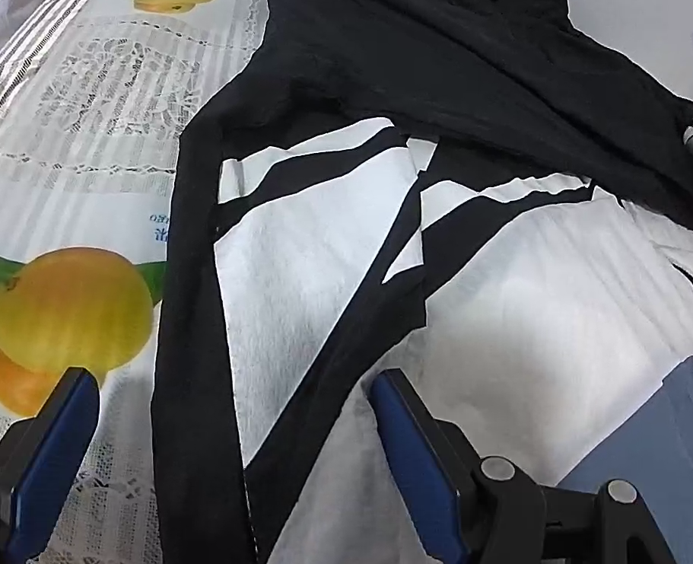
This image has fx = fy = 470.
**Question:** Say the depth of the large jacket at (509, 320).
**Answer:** That's 16 centimeters.

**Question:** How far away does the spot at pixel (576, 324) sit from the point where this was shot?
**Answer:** Looks like 16 centimeters.

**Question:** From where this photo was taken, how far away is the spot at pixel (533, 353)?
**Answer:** Maybe 15 centimeters.

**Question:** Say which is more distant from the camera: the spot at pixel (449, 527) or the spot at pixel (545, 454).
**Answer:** Probably the spot at pixel (545, 454).

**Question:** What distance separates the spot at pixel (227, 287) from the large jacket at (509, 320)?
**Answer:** I'd say 10 centimeters.

